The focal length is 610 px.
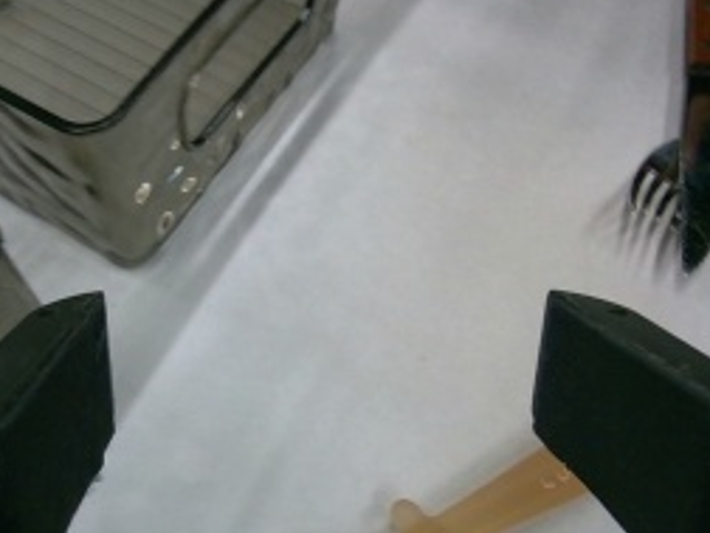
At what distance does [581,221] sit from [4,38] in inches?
9.79

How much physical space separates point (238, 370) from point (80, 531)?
6.7 centimetres

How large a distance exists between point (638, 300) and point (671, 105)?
0.334 ft

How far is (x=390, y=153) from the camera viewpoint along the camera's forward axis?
0.250 metres

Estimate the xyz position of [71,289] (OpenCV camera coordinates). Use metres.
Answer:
(-0.098, 0.008, 0.202)

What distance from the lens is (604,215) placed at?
25.2 centimetres

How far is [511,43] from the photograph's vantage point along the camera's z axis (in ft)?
0.952

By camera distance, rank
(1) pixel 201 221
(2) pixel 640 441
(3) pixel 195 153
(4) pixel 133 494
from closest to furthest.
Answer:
1. (2) pixel 640 441
2. (4) pixel 133 494
3. (3) pixel 195 153
4. (1) pixel 201 221

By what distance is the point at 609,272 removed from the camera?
240 millimetres

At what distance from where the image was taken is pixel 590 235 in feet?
0.809

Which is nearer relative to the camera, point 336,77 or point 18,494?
point 18,494

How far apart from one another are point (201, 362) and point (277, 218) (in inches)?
2.44

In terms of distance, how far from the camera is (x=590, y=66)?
0.952ft

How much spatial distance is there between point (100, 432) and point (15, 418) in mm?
27

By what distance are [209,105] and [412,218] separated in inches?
3.40

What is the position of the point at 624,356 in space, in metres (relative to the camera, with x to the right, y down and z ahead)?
(0.034, 0.012, 0.084)

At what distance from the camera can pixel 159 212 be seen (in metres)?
0.197

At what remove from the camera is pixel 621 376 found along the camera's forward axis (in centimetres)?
8.4

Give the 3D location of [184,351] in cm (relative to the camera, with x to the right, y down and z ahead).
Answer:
(-5.7, 2.8, 19.8)

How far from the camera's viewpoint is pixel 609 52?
29.7cm

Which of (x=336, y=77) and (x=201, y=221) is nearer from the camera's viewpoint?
(x=201, y=221)

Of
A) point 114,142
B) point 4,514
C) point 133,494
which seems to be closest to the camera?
point 4,514

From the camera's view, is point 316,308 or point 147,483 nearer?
point 147,483
